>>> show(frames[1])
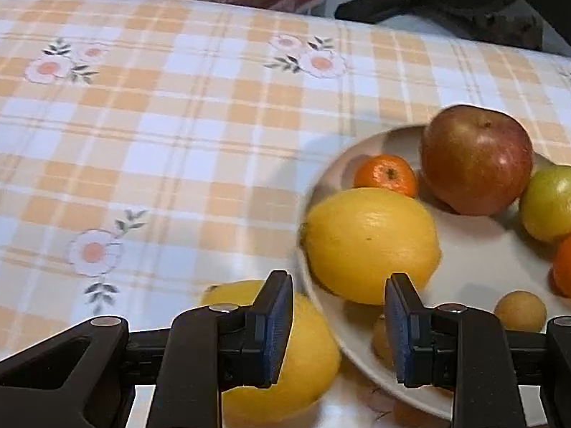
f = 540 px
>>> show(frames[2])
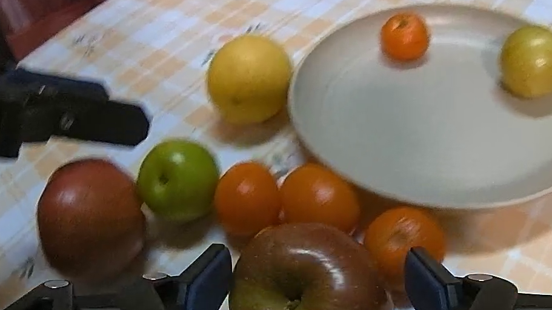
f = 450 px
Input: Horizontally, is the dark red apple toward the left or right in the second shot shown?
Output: left
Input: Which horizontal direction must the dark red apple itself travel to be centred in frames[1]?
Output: left
